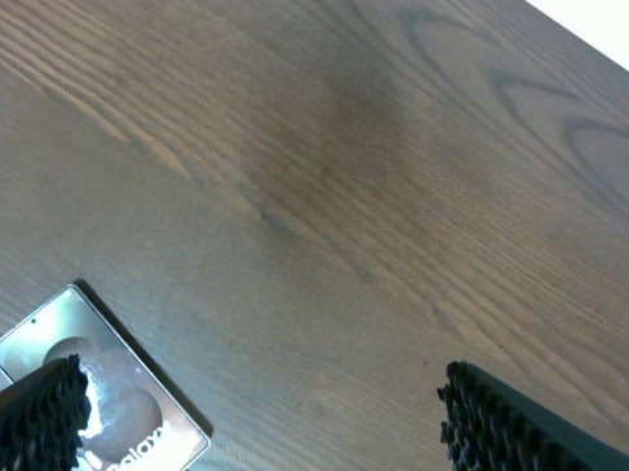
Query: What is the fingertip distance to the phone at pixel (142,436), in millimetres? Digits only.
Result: 272
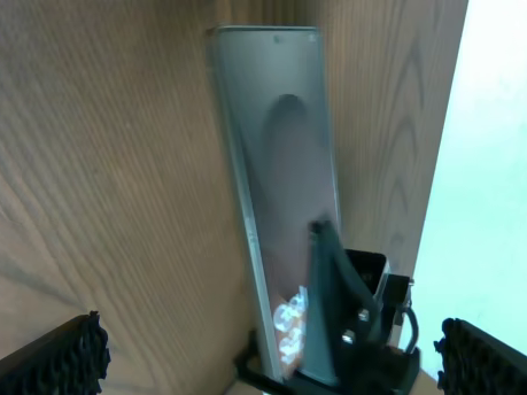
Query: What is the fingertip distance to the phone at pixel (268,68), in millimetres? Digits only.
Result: 105
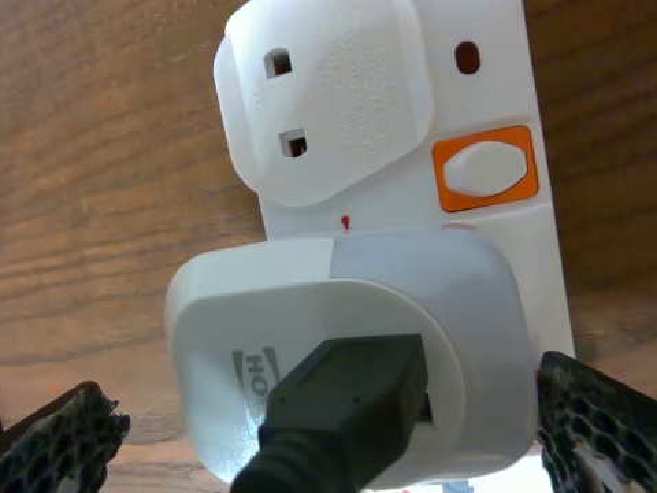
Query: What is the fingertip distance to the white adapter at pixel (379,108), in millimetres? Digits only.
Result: 65
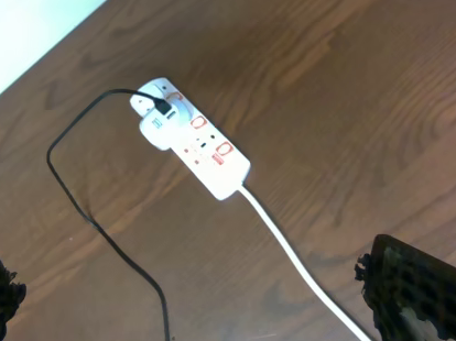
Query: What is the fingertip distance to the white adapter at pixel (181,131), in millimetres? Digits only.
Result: 401
